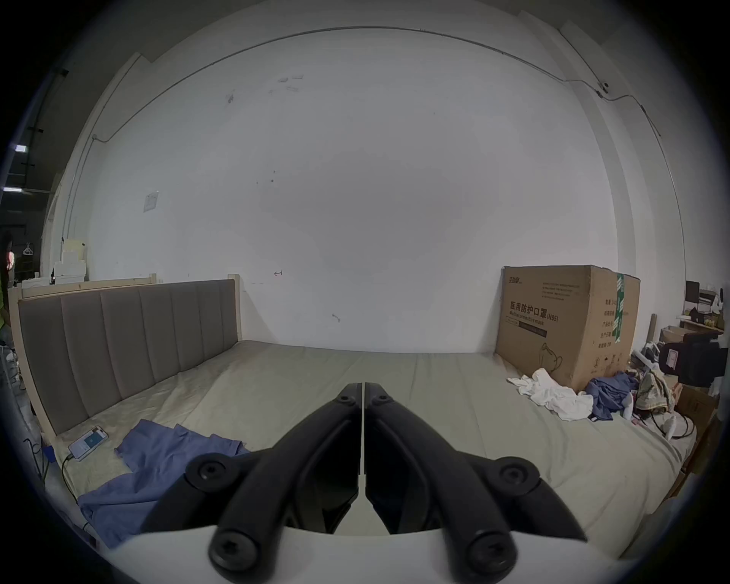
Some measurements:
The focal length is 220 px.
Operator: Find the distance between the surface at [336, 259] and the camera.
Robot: The camera is 1111 millimetres from the surface at [336, 259].
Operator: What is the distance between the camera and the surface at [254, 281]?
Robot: The depth is 1142 millimetres.
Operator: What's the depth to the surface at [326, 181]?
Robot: Roughly 1073 millimetres.
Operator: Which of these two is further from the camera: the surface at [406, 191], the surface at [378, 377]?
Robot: The surface at [406, 191] is more distant.
